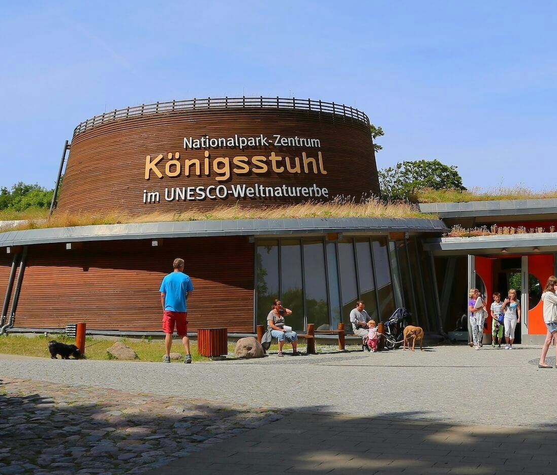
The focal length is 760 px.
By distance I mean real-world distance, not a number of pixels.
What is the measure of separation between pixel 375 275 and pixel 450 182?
105ft

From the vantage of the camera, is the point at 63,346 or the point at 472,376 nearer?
the point at 472,376

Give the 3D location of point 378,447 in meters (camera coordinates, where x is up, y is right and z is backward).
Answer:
(-1.61, 0.77, -5.86)

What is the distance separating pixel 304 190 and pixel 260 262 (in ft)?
12.5

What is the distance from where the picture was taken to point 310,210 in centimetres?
2210

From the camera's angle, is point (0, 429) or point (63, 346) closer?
point (0, 429)

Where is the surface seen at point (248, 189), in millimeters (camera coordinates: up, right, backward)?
(1480, -937, -23369)

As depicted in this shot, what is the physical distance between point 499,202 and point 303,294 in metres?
10.1

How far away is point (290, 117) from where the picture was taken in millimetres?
24271

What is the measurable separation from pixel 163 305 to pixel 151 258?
27.6 ft

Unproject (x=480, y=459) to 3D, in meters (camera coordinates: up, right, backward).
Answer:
(-1.57, 1.43, -5.43)

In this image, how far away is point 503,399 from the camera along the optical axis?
8410 millimetres

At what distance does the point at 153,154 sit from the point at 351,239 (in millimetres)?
6869

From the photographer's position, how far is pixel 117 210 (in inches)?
946

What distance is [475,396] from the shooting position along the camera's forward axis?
866cm

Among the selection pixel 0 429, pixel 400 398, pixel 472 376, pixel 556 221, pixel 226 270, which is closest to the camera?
pixel 0 429

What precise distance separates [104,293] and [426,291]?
10462 mm

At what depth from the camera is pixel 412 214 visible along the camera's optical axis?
969 inches

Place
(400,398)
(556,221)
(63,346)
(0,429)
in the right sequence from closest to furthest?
(0,429) → (400,398) → (63,346) → (556,221)

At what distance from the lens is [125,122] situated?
24.6 metres

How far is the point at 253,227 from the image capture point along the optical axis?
20724 mm

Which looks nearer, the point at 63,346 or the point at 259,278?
the point at 63,346

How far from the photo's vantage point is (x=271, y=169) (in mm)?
23698
